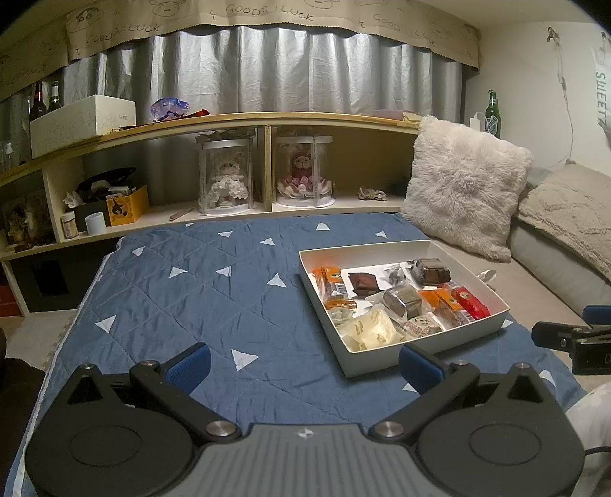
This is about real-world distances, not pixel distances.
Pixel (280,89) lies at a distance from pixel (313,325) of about 35 inches.
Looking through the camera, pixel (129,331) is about 15 inches away.
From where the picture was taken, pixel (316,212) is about 32 inches away.
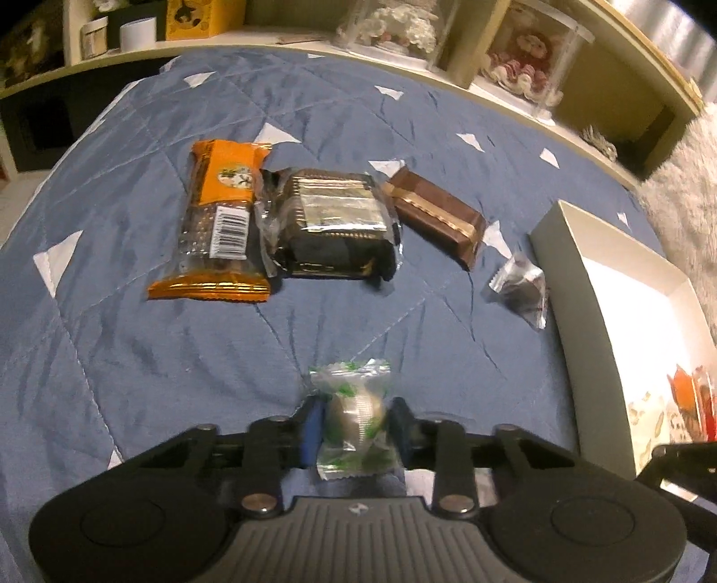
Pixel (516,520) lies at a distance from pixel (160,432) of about 6 inches.
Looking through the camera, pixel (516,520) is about 2 inches away.
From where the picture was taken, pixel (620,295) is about 11 inches away.
